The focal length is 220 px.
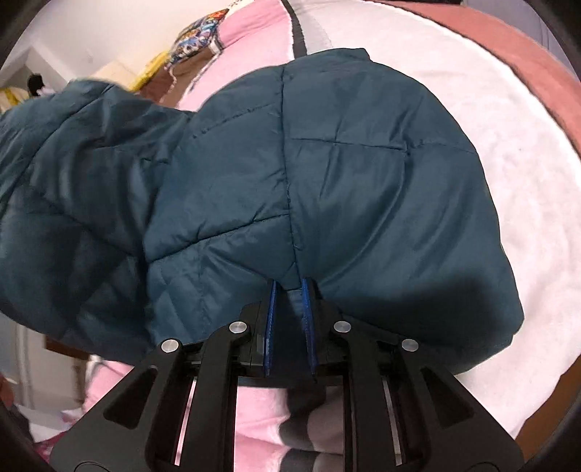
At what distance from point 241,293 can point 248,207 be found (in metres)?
0.049

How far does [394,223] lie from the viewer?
0.100 m

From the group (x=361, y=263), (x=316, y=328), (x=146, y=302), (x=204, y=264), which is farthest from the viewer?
(x=146, y=302)

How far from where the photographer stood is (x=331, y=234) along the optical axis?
4.30 inches

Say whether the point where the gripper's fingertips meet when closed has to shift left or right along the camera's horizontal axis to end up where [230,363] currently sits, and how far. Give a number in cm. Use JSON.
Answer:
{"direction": "left", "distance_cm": 2.0}

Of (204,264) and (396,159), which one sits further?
(204,264)

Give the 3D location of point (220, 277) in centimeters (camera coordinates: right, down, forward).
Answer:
(-4.1, 2.7, 12.7)

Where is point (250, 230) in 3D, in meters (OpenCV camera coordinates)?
(-0.021, -0.002, 0.122)

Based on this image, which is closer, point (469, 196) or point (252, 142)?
point (469, 196)

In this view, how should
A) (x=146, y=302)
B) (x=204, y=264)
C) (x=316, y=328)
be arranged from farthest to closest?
(x=146, y=302) > (x=204, y=264) > (x=316, y=328)

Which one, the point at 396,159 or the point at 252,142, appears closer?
the point at 396,159

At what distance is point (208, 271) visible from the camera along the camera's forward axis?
132mm

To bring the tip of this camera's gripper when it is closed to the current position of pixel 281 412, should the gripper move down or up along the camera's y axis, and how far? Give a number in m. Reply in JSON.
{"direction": "down", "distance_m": 0.093}

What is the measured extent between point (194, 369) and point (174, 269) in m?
0.103

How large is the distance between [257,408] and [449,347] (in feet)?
0.457

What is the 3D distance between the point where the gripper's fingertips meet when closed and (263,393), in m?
0.085

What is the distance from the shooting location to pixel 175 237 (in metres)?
0.148

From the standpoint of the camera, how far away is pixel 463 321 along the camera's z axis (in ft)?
0.258

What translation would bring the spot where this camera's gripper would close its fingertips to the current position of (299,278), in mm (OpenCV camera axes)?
(4, -12, -13)

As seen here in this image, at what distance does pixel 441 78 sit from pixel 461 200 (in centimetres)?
18.3

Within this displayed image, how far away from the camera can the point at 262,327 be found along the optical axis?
79 millimetres

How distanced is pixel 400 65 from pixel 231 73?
0.378 m

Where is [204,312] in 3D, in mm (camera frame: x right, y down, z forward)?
(-54, 51, 127)

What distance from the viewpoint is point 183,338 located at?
0.429ft

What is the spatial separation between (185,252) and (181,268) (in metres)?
0.012

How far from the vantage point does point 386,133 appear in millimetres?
111

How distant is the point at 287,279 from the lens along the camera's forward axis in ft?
0.386
